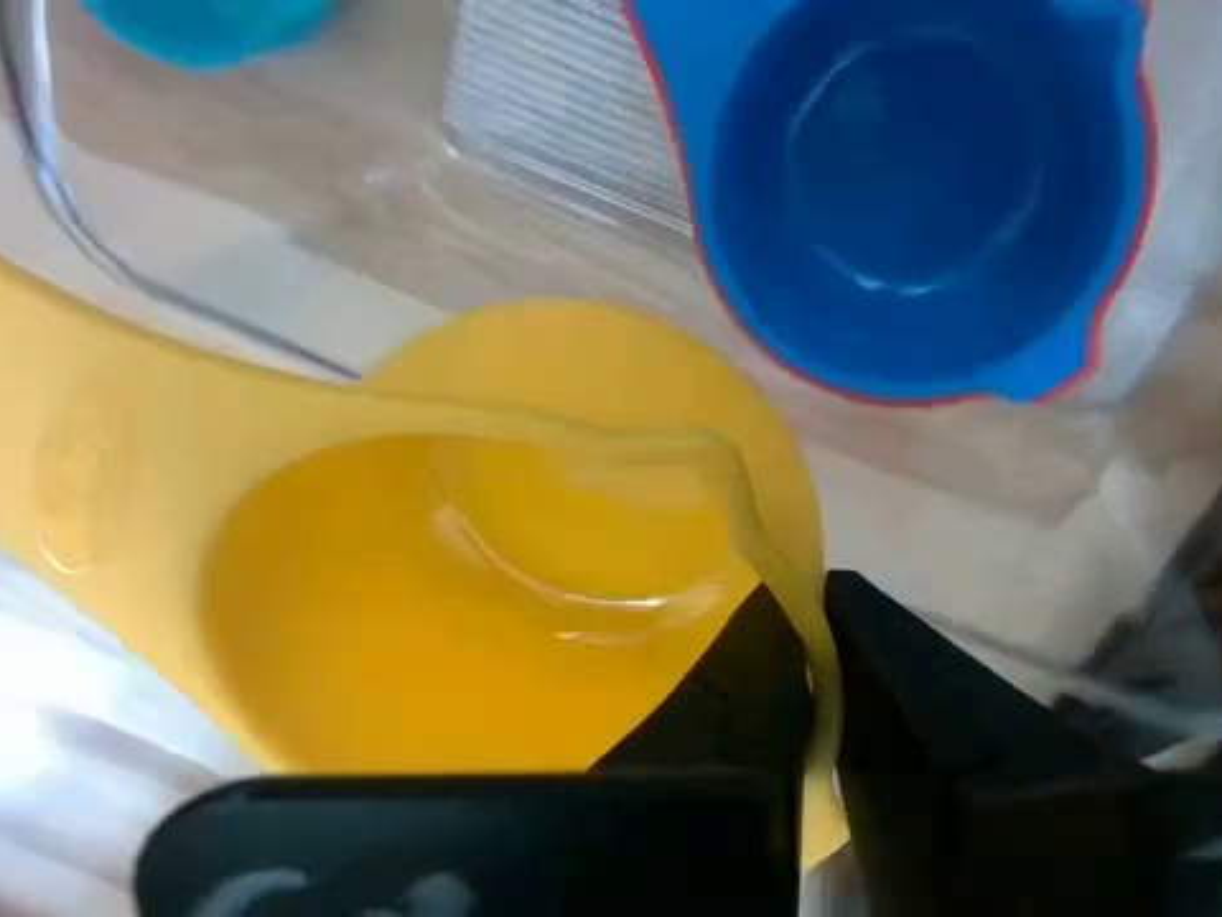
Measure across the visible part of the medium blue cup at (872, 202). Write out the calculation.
True span ≈ 8.3 cm
Edges: (688, 202), (1149, 202)
Span in pixels = 1149 - 688 = 461 px
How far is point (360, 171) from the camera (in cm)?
23.7
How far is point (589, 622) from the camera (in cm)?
13.1
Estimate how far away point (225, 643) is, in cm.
10.1
